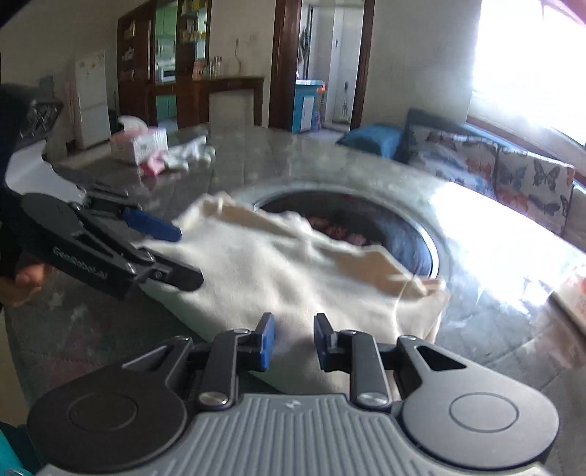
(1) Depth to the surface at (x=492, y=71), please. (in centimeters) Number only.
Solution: 155.0
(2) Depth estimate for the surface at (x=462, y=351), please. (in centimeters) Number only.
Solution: 18.3
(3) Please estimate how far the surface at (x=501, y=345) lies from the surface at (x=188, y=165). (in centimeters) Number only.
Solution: 51.5
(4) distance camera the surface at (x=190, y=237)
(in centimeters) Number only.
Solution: 24.5
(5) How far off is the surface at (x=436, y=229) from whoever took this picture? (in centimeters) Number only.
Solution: 33.6
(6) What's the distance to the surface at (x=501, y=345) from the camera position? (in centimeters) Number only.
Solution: 18.5
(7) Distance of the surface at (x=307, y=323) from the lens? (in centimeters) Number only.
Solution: 16.6
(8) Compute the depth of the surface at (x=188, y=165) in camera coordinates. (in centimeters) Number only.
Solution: 43.8
